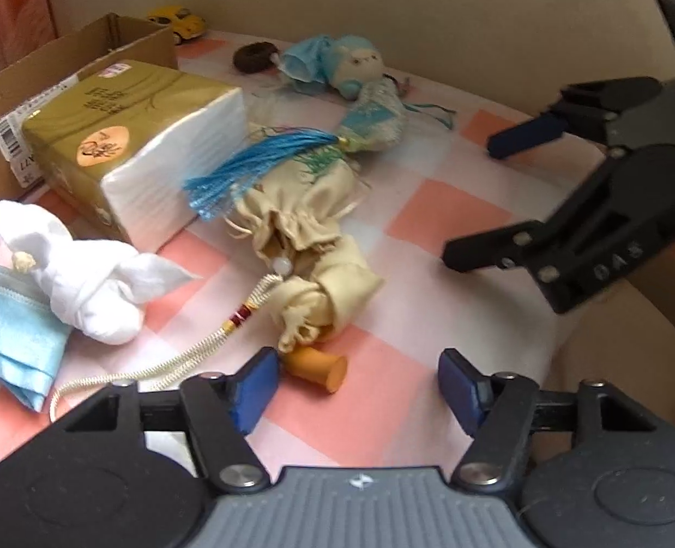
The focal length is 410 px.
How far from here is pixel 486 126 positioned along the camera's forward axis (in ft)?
0.912

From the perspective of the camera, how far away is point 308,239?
0.169 m

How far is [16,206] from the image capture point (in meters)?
0.138

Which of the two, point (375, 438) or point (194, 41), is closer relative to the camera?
point (375, 438)

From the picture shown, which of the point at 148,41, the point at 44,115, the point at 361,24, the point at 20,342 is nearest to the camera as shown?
the point at 20,342

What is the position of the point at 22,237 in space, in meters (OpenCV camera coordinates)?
(-0.132, -0.014, 0.131)

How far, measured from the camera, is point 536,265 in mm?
141

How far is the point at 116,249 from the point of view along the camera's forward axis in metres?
0.161

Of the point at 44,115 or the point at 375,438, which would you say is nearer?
the point at 375,438

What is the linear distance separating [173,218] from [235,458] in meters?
0.164

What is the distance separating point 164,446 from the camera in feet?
0.449

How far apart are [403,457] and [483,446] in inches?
3.20

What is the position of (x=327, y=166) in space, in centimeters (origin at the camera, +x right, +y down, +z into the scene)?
(-0.6, -5.6, 20.9)

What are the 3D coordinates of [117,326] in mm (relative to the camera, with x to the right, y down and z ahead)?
(-95, 23, 157)

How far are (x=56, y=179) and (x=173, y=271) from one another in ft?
0.406

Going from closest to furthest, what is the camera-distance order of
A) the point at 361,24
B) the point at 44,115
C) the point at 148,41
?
the point at 44,115 < the point at 148,41 < the point at 361,24

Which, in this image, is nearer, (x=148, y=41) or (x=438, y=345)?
(x=438, y=345)

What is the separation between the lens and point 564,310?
13.3 centimetres

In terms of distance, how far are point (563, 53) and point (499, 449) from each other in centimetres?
31.8

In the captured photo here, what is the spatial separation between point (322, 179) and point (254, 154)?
0.129ft

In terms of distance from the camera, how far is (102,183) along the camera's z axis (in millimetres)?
154

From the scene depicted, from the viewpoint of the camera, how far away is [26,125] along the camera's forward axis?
7.50 inches

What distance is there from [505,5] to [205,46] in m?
0.315
